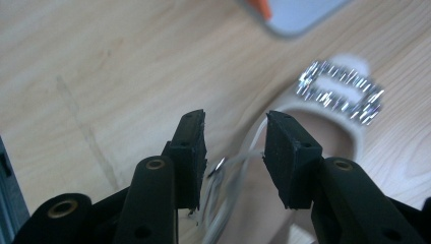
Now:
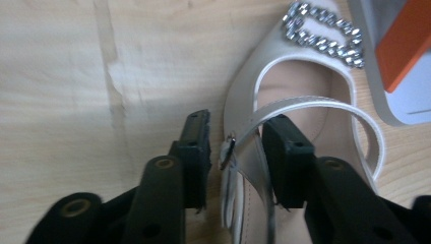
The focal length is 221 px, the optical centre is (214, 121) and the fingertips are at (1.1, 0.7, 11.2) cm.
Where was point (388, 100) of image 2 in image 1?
[274, 24]
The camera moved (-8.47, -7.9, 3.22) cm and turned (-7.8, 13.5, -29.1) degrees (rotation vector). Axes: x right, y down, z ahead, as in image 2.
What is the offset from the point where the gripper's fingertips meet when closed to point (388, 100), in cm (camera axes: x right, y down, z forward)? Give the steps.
Match in image 1: (274, 24)
Lens distortion: small
Corrected for the turn = (274, 24) rotated by (7.8, -13.5, 29.1) degrees = (271, 24)
Parallax in x = 271 - 388 = -117 px
Pixels from centre = 271 - 214 = 57 px
Depth = (focal length · move right - pixels from centre · move ahead) / parallax = (221 · (-8.47) - 57 · 3.22) / (-117) = (-1871.87 - 183.54) / (-117) = -2055.41 / (-117) = 17.6 cm
Right of the camera ≈ 14.1 cm
Down from the camera ≈ -1.7 cm
Offset = (right, down, depth) - fingertips = (14.1, -1.7, 17.6) - (1.1, 0.7, 11.2) = (13.0, -2.4, 6.4) cm
Between the fingers? no
